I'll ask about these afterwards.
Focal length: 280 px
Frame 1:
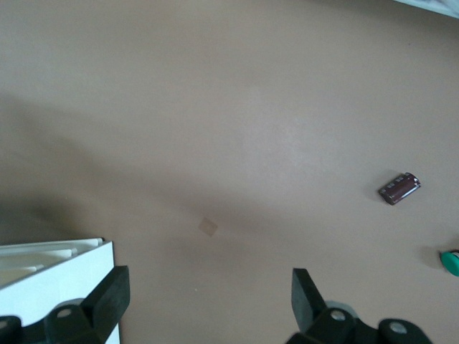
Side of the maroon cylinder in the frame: right.
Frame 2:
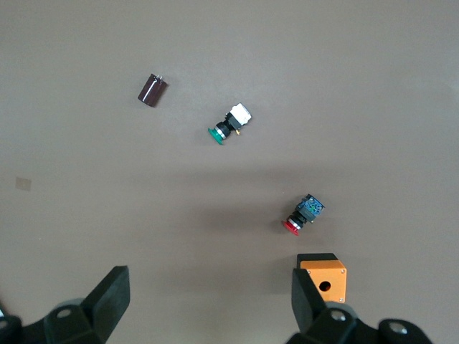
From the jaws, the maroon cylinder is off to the left as seen in the photo.
